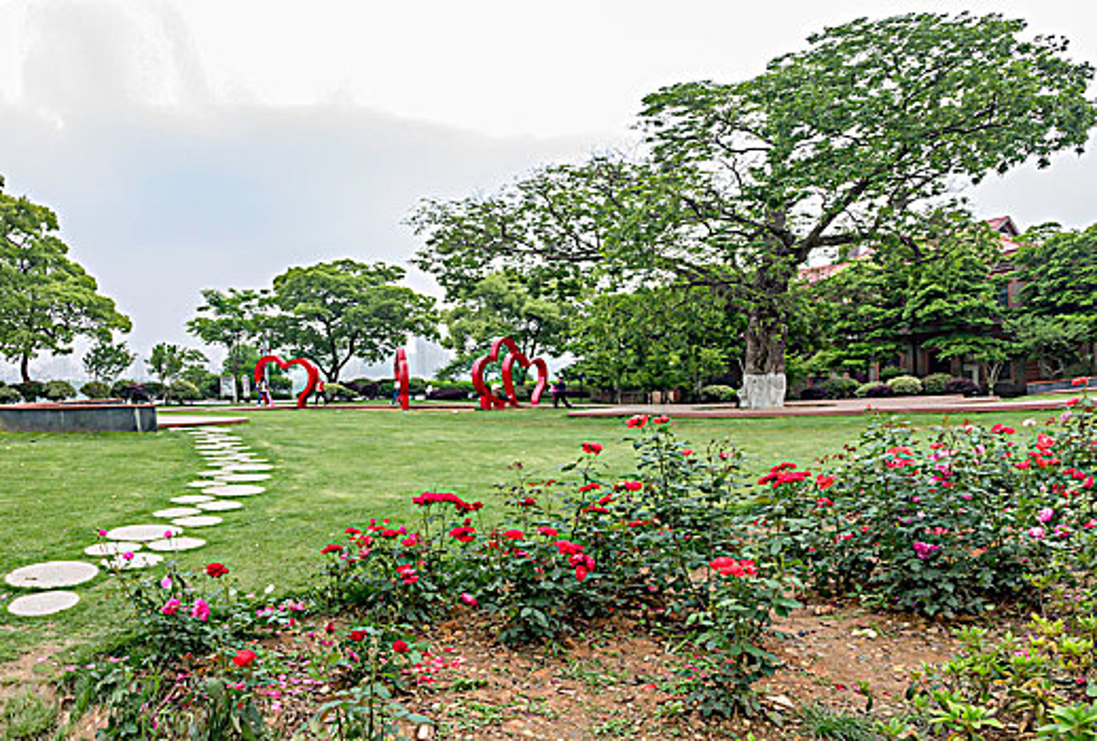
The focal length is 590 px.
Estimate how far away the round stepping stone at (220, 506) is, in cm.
409.6
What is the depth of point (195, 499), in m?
4.328
